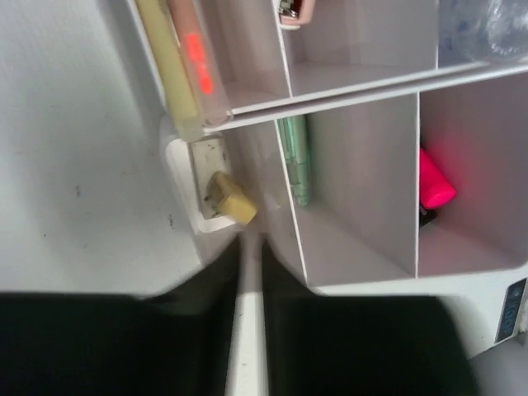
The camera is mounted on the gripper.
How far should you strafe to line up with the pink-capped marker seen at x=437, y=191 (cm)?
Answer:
Looks like 9.7 centimeters to the right.
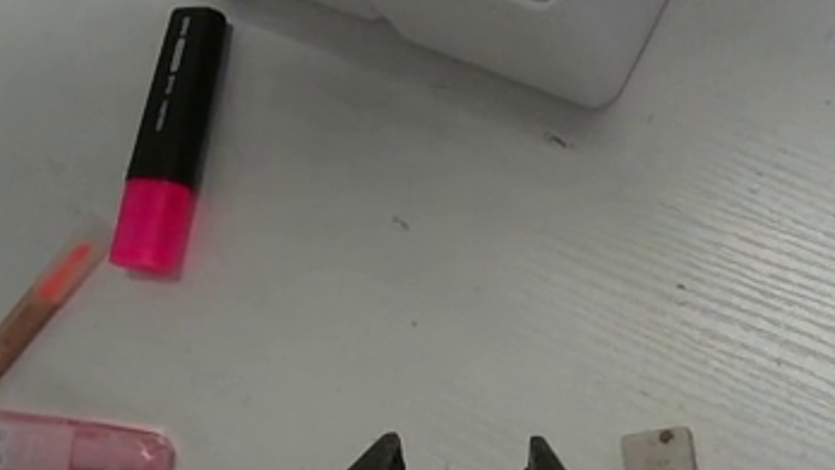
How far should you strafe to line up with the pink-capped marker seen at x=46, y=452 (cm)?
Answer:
Looks like 16.3 centimeters to the left.
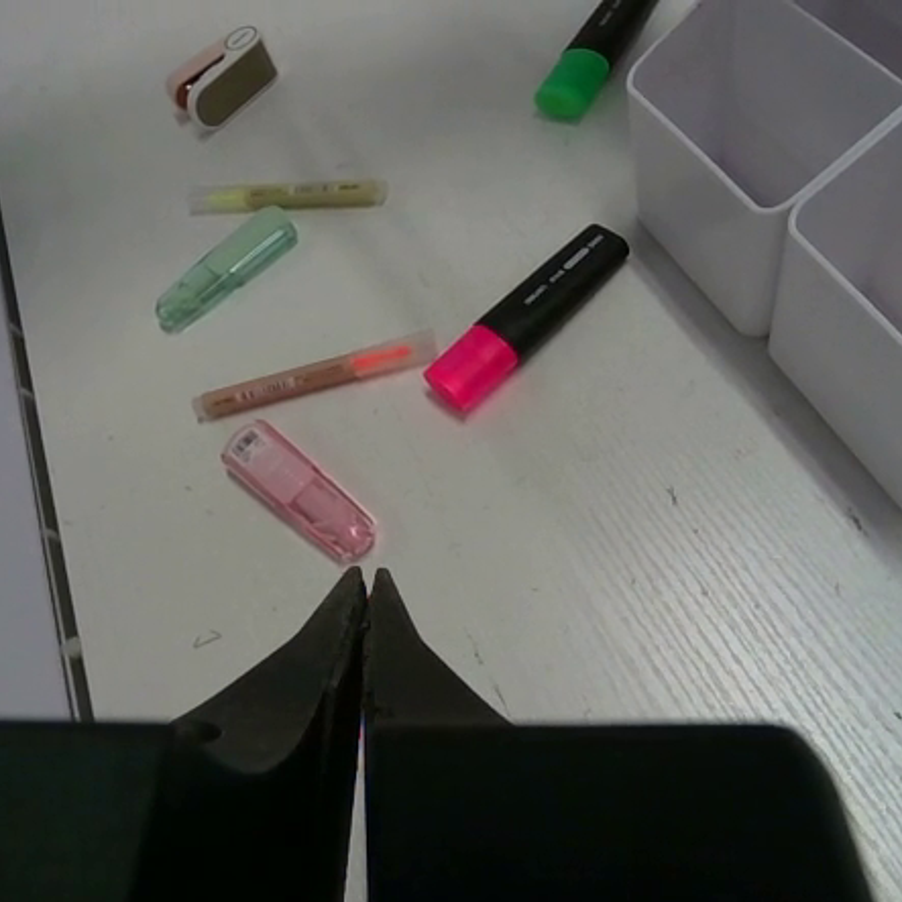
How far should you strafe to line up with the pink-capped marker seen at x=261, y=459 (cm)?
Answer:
Looks like 5.5 centimeters to the left.
